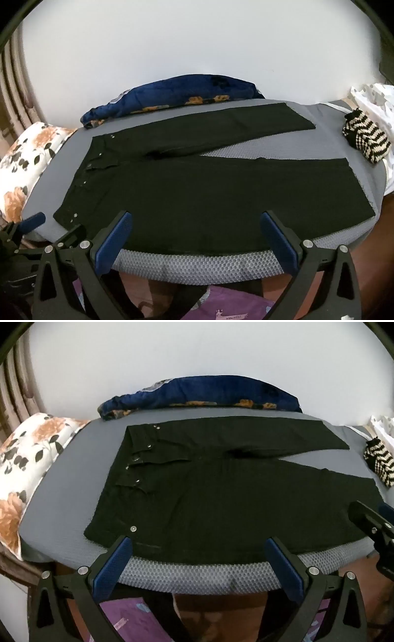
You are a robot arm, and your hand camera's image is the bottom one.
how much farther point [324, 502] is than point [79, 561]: 4.3cm.
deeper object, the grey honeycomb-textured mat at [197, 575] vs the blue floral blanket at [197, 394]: The blue floral blanket.
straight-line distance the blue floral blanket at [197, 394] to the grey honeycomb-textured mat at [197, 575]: 53.1cm.
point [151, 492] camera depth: 26.6cm.
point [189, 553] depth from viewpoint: 19.9cm.
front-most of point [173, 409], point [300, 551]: Point [300, 551].
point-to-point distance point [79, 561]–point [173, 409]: 54.6cm.
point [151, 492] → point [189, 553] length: 12.5cm.
